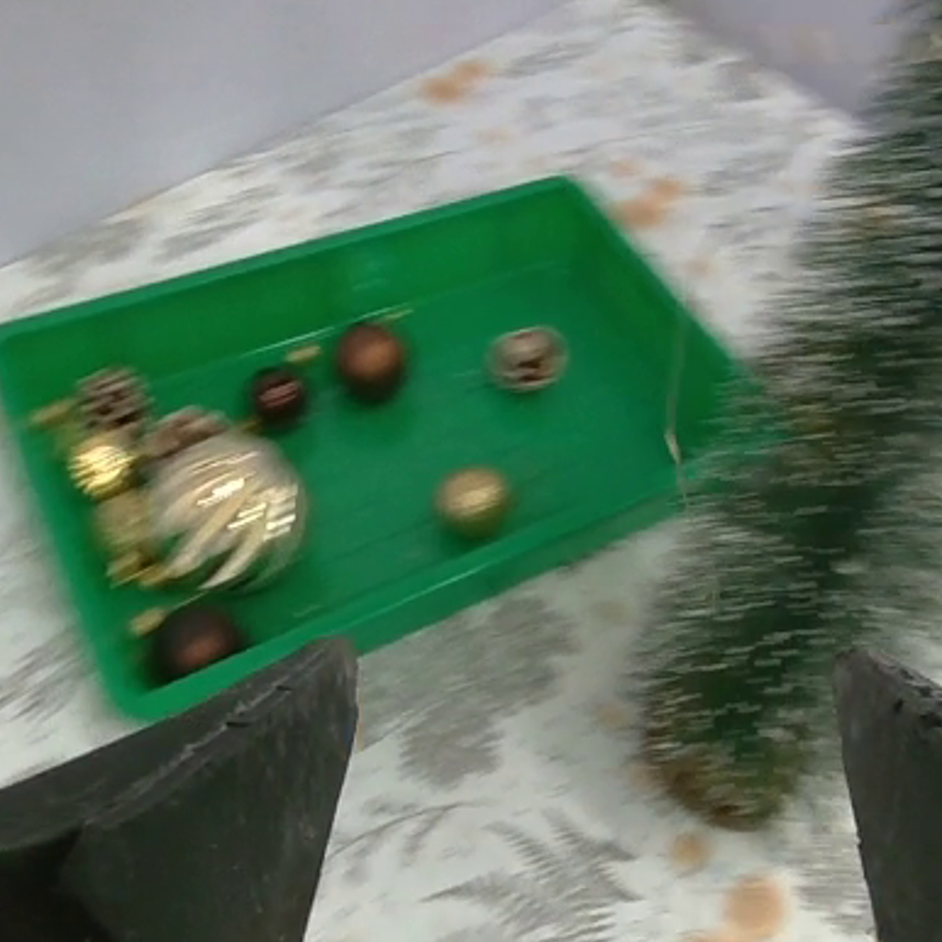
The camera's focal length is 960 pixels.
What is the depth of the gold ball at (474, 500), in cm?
50.6
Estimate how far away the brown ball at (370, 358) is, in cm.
55.4
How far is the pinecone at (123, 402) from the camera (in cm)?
49.4
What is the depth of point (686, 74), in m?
0.825
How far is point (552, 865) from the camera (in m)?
0.443
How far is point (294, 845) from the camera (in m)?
0.120
